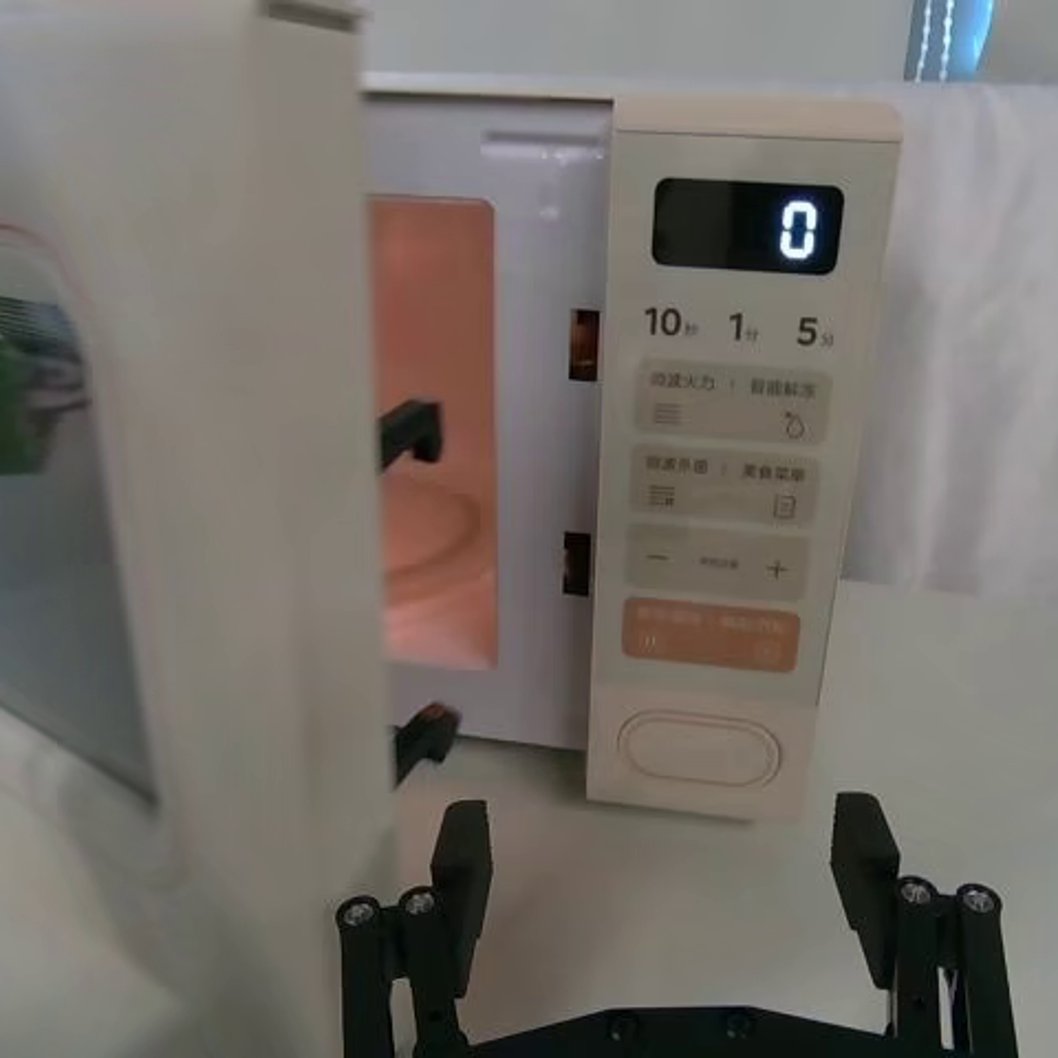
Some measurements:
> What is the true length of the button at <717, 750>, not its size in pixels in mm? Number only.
56
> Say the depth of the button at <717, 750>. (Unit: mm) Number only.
302
